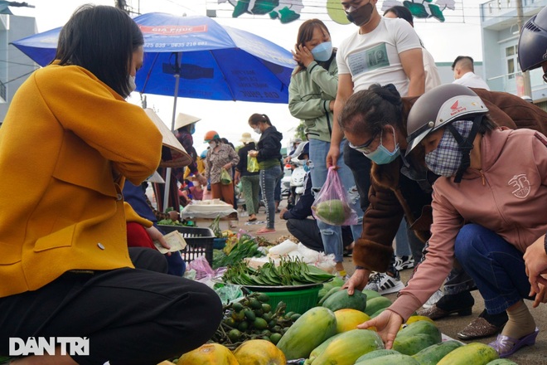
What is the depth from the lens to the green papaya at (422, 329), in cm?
274.4
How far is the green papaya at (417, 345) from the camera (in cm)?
263.7
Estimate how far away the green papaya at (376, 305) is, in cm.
337.2
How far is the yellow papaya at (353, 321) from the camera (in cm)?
294.5
